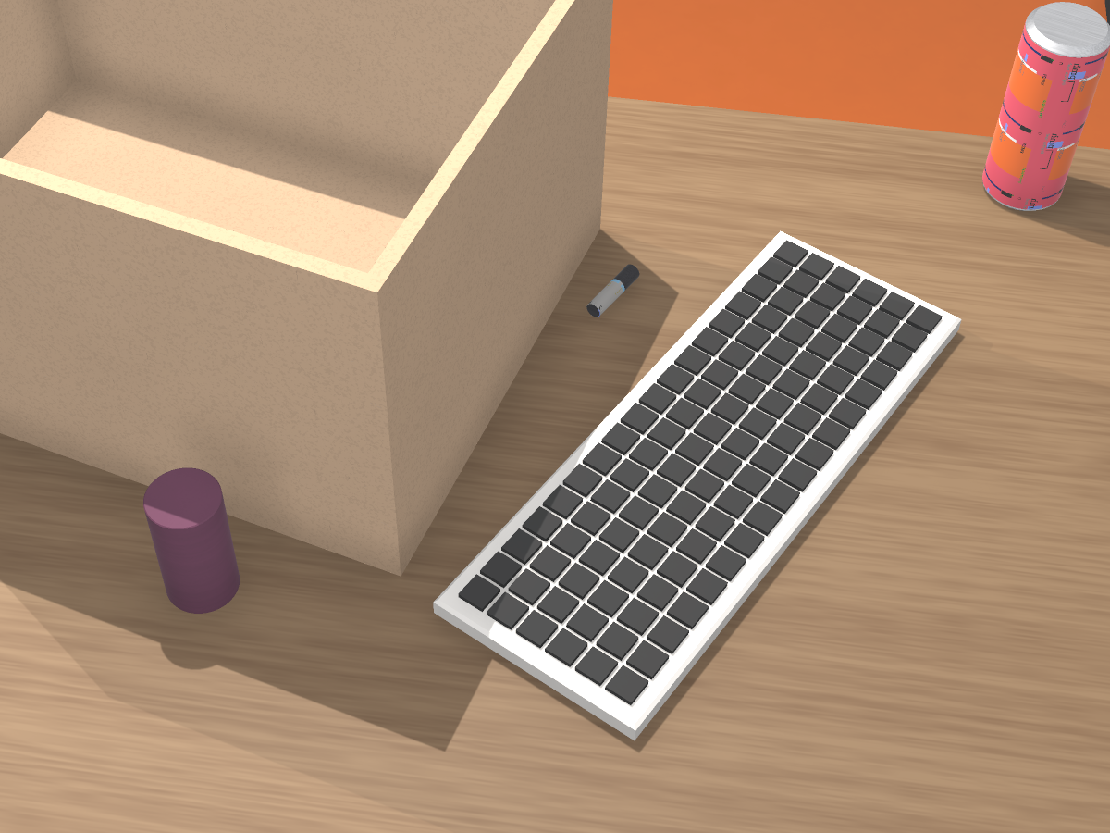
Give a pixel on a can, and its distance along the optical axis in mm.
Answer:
(1046,105), 1059 mm

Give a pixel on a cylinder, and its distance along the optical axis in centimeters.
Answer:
(192, 540), 86.0 centimeters

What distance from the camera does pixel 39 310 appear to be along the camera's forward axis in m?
0.879

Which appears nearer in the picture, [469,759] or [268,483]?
[469,759]

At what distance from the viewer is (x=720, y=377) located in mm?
1005

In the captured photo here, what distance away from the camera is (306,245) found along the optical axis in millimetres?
1090

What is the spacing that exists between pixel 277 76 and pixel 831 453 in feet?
1.447

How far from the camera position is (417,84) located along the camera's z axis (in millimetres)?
1068

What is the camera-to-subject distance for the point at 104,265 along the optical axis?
0.827 metres

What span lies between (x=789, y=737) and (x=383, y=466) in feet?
0.816

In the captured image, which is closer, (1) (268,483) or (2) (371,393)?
(2) (371,393)

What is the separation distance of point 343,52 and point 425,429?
30.7 centimetres

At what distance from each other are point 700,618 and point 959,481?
18.9 centimetres

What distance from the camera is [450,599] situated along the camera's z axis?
902 millimetres

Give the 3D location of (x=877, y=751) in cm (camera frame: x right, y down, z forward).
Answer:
(16.4, 17.0, 86.5)

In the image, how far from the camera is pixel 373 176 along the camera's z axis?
3.720ft

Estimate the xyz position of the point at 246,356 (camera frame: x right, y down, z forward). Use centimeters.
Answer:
(-15.2, -2.9, 83.6)

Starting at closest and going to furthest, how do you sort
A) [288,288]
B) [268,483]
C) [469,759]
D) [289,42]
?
[288,288] → [469,759] → [268,483] → [289,42]

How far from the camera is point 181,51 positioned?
113.0cm
